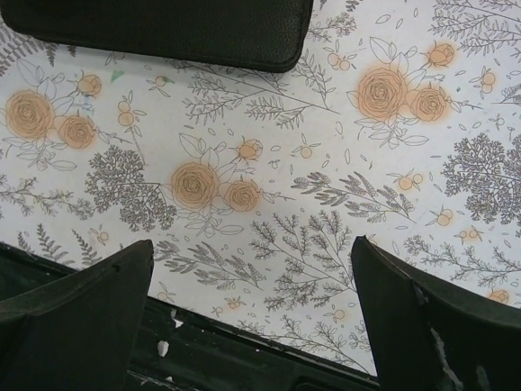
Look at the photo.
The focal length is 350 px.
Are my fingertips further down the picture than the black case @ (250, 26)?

yes

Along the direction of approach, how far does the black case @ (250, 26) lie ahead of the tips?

7.1 inches

